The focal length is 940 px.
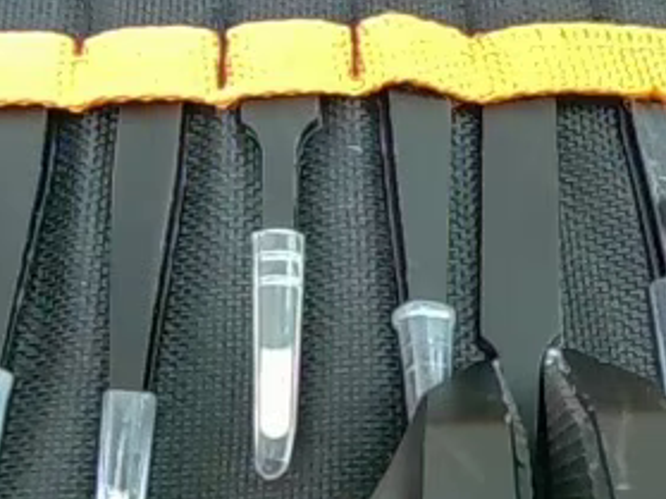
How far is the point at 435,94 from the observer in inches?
4.70

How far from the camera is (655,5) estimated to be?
0.402ft

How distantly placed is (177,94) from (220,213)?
0.051ft

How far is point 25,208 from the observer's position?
11.4 cm

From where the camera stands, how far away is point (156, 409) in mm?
106

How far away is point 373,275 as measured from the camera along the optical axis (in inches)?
4.34

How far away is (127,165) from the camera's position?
11.6 centimetres

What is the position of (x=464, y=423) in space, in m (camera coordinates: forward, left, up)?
(0.078, -0.011, -0.015)

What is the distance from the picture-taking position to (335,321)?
10.9cm

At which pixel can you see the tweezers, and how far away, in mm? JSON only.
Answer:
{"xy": [122, 442], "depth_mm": 103}

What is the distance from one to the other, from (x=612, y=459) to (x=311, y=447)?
0.129 feet

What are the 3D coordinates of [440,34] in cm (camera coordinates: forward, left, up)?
(12.1, -1.4, 2.8)

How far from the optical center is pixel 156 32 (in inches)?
4.83

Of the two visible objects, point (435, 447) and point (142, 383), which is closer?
point (435, 447)

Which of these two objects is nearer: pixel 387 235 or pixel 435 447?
pixel 435 447

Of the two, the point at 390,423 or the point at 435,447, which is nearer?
the point at 435,447

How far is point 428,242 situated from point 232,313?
0.02 metres
